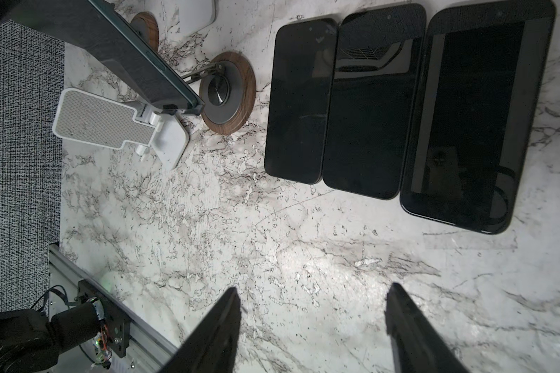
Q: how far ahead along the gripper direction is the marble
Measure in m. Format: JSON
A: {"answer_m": 0.040}
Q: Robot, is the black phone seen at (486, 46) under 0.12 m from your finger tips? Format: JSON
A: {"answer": false}
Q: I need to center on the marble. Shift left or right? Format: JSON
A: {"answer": "right"}
